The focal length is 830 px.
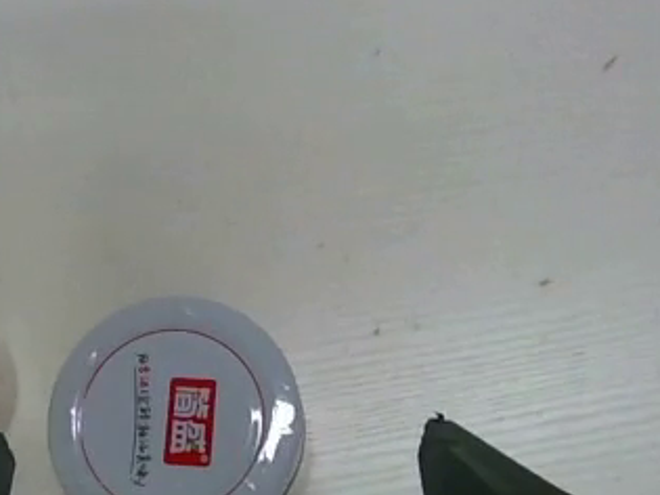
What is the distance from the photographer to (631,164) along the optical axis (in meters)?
0.318

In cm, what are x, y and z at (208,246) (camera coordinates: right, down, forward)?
(-4.5, 0.0, 30.5)

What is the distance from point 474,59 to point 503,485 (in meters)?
0.247

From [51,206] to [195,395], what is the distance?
0.149 m

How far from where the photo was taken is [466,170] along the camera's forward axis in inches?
12.45

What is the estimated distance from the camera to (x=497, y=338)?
0.968ft

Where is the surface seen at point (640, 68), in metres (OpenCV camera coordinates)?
(0.115, -0.066, 0.331)

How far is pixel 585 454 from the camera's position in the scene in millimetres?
282

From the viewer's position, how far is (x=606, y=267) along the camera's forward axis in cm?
30.4

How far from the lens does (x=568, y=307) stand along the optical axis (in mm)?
299

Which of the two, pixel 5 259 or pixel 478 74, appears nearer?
pixel 5 259

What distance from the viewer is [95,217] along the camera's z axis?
0.308 meters

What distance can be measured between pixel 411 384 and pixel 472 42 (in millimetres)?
136

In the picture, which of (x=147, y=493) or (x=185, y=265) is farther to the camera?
(x=185, y=265)

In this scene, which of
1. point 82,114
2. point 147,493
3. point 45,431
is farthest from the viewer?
point 82,114

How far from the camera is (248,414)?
0.191 m

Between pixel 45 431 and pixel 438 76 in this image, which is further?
pixel 438 76

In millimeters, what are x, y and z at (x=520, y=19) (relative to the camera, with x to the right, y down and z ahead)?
(72, -87, 338)

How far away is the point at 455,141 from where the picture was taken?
0.320 meters

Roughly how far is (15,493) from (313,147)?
167 mm

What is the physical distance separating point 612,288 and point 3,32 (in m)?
0.257

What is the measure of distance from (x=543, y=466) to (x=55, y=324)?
180 mm

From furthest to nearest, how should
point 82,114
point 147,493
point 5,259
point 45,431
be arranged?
point 82,114
point 5,259
point 45,431
point 147,493
